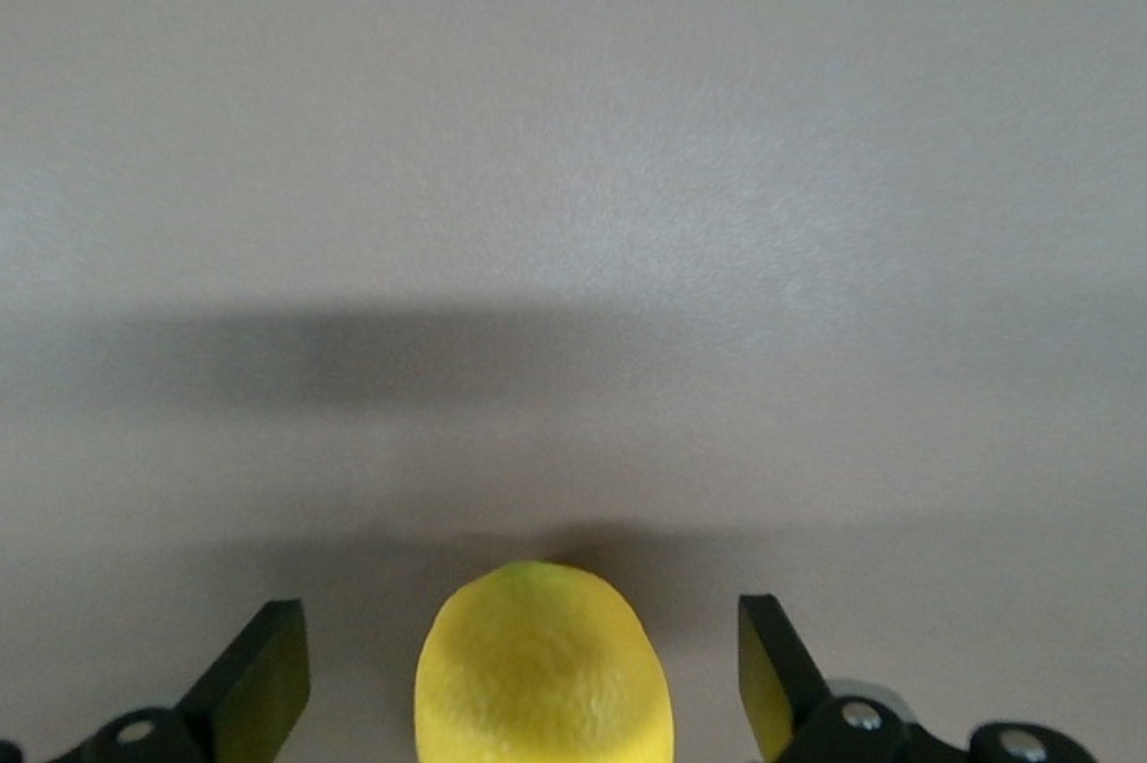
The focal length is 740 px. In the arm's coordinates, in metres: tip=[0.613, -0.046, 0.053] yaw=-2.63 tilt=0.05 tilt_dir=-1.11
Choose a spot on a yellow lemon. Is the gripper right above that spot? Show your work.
Yellow lemon: pixel (544, 689)
Where the gripper would land: (526, 586)
Error right in the picture ≈ 0.005 m
Error up in the picture ≈ -0.016 m
Picture right, in the arm's axes = (cos(yaw), sin(yaw)) = (cos(-2.63), sin(-2.63)) = (-0.872, -0.490)
Picture up, in the arm's axes = (-sin(yaw), cos(yaw)) = (0.490, -0.872)
Move = error right × picture right + error up × picture up = 0.005 × (-0.872, -0.490) + (-0.016) × (0.490, -0.872) = (-0.012, 0.012) m
New position = tip + move = (0.613, -0.046) + (-0.012, 0.012) = (0.601, -0.034) m
Distance to move = √((-0.012)² + 0.012²) = 0.017 m
Lined up (within 0.02 m)? 0.017 < 0.02, so yes
